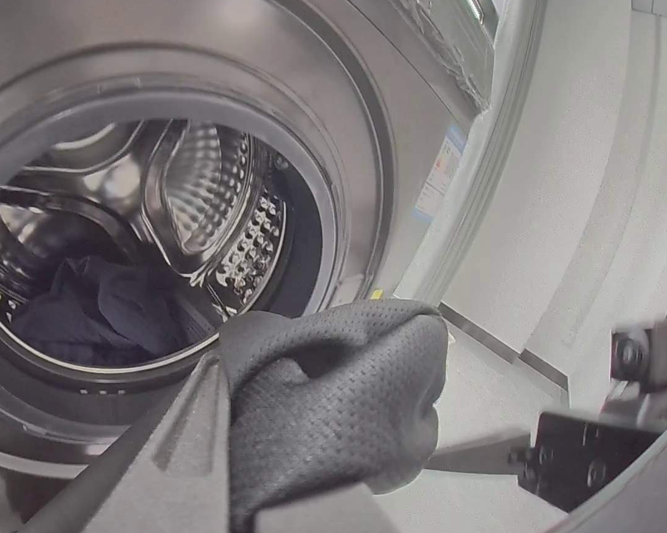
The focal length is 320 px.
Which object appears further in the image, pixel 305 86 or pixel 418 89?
pixel 418 89

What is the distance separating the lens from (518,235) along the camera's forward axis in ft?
7.134

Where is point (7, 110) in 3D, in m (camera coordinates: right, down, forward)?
(-0.144, -0.064, 0.083)

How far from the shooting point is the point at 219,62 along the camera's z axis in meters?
0.145

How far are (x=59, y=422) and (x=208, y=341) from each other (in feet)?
0.606

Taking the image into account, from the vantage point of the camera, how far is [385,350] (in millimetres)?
85

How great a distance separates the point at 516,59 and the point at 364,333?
2339mm

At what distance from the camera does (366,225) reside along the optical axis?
0.315 meters

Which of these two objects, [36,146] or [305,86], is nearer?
[36,146]

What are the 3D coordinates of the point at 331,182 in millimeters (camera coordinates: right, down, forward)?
(0, -64, 247)

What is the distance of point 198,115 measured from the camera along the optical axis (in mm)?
148

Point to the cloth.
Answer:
(333, 403)

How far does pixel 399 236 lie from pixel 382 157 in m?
0.106

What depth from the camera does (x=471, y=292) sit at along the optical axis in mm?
2395

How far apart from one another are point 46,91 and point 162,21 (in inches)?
2.72

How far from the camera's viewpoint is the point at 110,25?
0.314ft

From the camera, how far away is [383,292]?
40.4 centimetres
